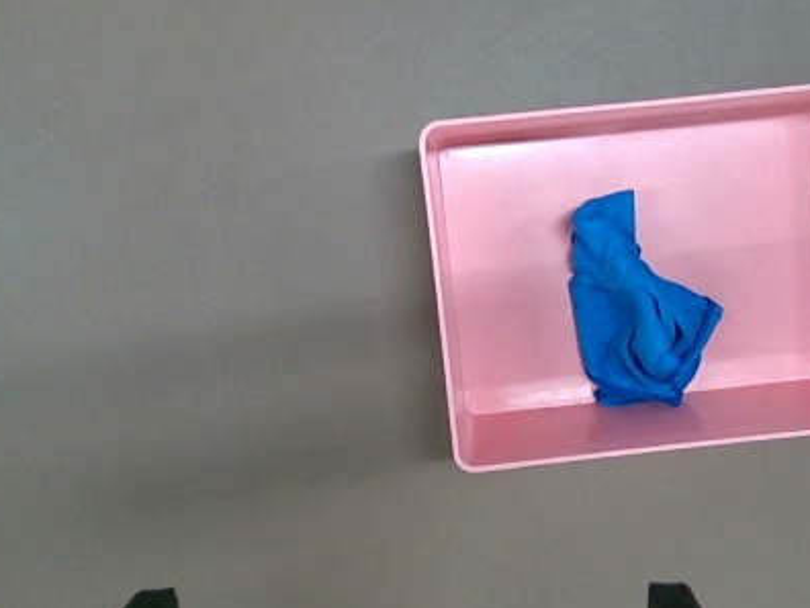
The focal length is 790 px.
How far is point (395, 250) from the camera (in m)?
0.616
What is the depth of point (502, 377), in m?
0.636
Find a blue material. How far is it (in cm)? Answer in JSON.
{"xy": [647, 328], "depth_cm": 56.3}
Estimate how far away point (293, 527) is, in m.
0.652
